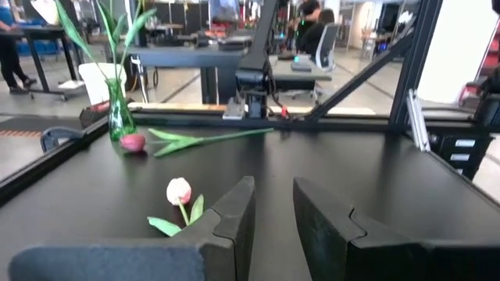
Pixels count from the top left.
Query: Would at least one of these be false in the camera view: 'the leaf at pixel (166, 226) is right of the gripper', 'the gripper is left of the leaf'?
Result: yes
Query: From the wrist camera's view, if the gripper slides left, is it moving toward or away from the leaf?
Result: toward
